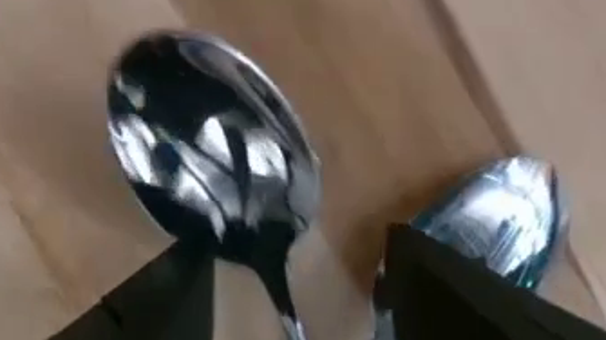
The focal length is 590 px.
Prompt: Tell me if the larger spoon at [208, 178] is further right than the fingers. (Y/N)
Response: N

